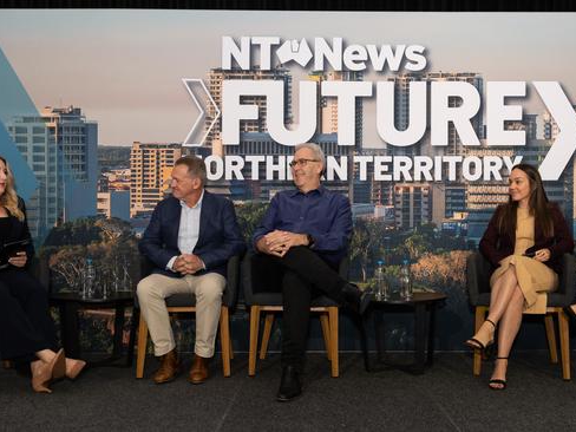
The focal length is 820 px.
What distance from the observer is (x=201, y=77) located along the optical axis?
540 cm

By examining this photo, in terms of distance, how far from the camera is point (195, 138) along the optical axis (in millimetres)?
5407

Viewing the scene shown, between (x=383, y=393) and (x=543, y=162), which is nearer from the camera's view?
(x=383, y=393)

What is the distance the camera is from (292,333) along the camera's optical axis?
424 cm

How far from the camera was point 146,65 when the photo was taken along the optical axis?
17.9 ft

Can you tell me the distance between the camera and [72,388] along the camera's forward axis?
4292 millimetres

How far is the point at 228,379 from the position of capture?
177 inches

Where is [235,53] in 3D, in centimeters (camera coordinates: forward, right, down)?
(536, -34, -105)

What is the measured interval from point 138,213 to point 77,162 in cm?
52

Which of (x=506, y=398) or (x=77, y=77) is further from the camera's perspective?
(x=77, y=77)

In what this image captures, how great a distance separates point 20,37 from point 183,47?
1062 mm

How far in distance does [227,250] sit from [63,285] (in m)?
1.37

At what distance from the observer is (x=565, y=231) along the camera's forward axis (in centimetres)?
462

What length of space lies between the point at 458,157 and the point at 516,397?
1.83 m

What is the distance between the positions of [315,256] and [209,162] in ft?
4.22

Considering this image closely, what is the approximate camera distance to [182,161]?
4.82 m

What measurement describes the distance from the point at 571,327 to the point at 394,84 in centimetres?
197

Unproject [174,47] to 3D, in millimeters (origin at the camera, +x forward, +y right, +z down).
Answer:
(5409, -742, -1098)

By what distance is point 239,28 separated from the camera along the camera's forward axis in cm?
536

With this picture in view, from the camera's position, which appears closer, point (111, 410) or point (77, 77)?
point (111, 410)

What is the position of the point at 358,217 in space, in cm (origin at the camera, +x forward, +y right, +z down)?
(534, 46, 1)
